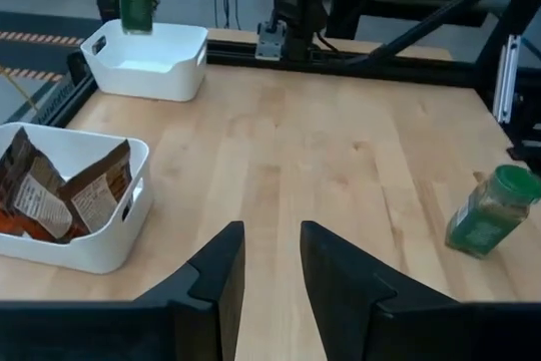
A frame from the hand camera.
The green lid at [517, 186] on the left side of the tool? nope
By how much, and which way, is the green-lidded jar at [495, 210] off to the side of the gripper? Report lengths in centimetres. Leave out the unit. Positive means right. 24.7
How much lateral travel brings the tool tip in line with the packet at [92, 192]? Report lengths in centimetres. Leave out the unit. Use signs: + is right. -14.6
How far forward along the tool axis does the packet at [92, 192] sit relative to the gripper's fingertips? Report lengths in centimetres. Leave out the unit. 17.8
Report the distance the green-lidded jar at [495, 210] lies ahead of the fingertips along the gripper's heading. Report lengths in centimetres. Leave out the unit. 20.2
